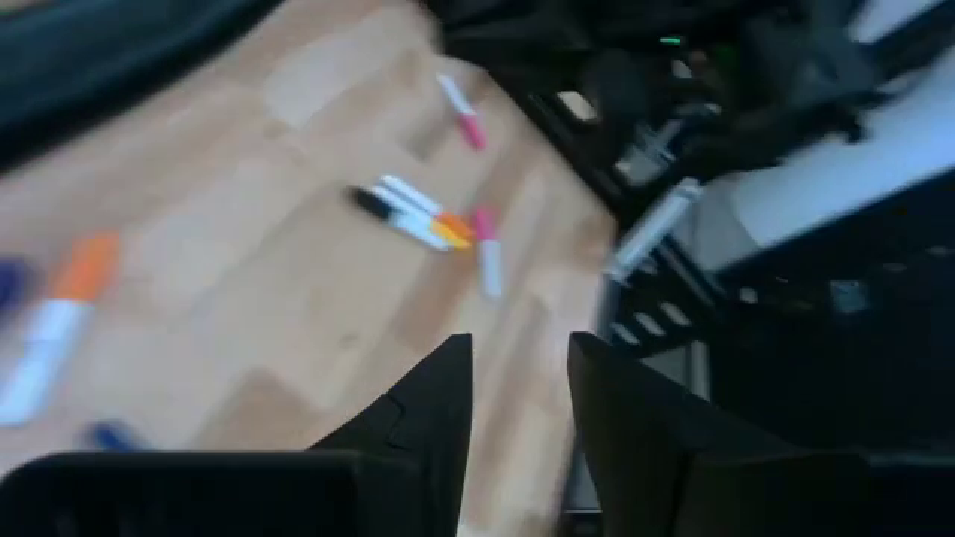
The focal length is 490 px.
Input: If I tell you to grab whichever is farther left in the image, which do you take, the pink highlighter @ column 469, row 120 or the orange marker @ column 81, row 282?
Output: the orange marker
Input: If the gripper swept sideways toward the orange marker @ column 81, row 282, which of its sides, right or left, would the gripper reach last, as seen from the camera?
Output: left
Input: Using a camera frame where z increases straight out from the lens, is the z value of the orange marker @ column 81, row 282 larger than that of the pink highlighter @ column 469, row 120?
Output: no
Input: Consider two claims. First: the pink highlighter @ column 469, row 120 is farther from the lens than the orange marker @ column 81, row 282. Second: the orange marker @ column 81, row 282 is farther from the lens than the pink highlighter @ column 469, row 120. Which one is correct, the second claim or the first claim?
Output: the first claim
